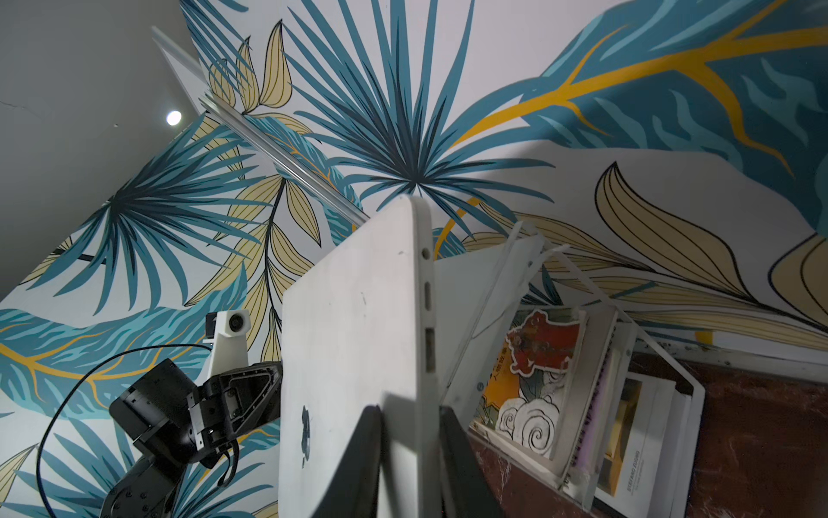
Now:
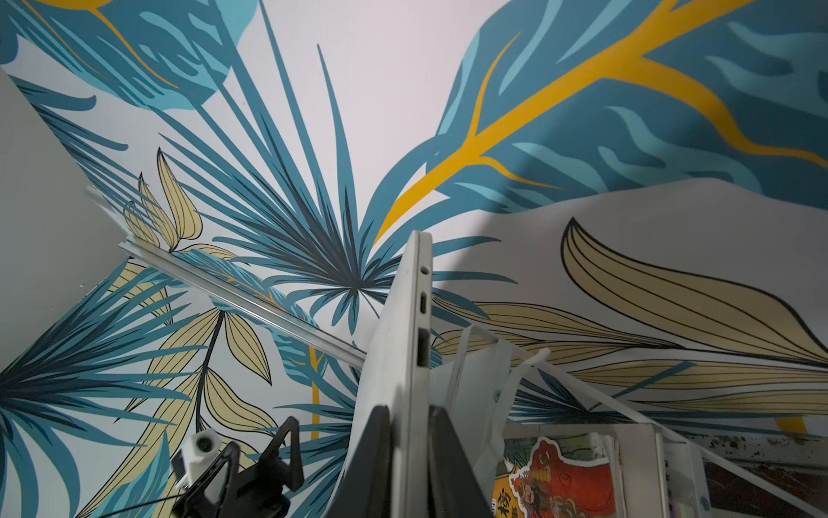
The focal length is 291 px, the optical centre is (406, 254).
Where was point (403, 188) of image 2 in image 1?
[495, 109]
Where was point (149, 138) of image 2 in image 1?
[275, 9]
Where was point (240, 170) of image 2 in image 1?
[354, 59]
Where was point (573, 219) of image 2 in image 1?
[615, 163]
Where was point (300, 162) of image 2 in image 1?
[415, 67]
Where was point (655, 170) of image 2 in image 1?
[683, 141]
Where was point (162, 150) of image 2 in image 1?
[283, 23]
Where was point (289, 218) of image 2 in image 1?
[381, 110]
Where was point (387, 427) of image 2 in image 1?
on the gripper
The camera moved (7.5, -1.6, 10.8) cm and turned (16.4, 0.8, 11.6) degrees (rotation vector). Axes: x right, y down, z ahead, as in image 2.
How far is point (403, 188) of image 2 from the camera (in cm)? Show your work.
Match in image 1: (495, 109)
Lens distortion: small, but non-square pixels can throw off triangulation
Estimated depth ≈ 25.4 cm
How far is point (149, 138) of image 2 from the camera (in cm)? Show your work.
Match in image 1: (275, 9)
Lens distortion: small, but non-square pixels can throw off triangulation
Estimated depth ≈ 34.2 cm
